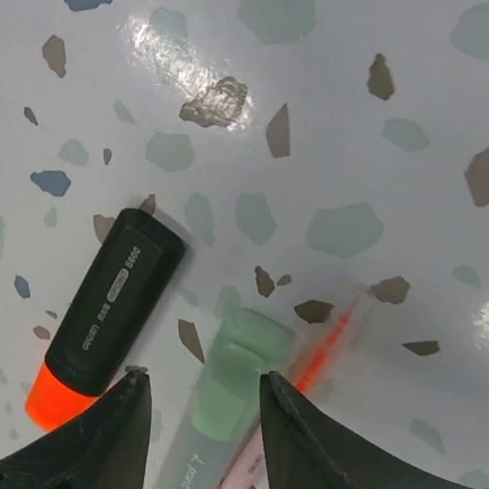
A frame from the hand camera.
If this photo were mirrored left-to-right, would the green pen at [218, 414] then appear to the left of the pink pen at [303, 375]?
No.
If a scanner swept across the photo starting from its right edge, which would it reach first, the green pen at [218, 414] or the pink pen at [303, 375]?
The pink pen.
